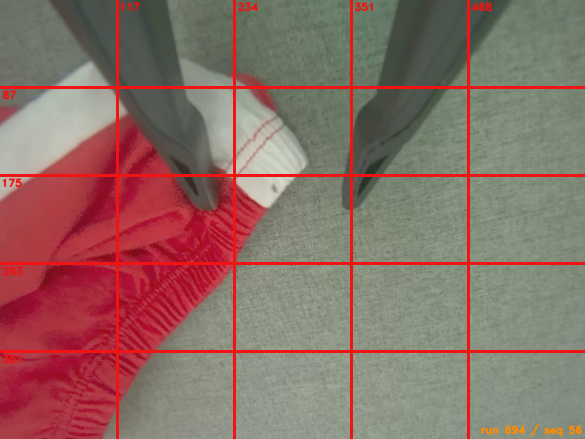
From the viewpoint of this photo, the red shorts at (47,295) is 0.113 m away.
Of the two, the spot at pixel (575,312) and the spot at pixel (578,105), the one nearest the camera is the spot at pixel (578,105).
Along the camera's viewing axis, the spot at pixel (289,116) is 0.109 m out.
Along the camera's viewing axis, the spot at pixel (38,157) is 0.089 m out.
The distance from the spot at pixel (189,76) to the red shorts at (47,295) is 0.095 m.
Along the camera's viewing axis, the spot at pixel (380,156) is 0.085 m out.
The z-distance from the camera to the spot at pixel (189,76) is 0.091 m.
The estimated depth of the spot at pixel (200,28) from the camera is 0.102 m.
